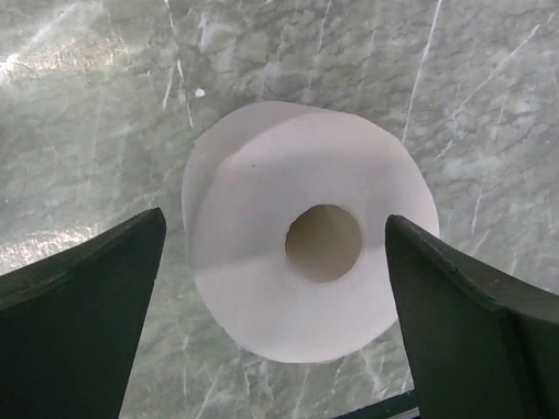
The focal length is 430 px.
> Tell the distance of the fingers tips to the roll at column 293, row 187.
Around 2.6 centimeters, I'd say.
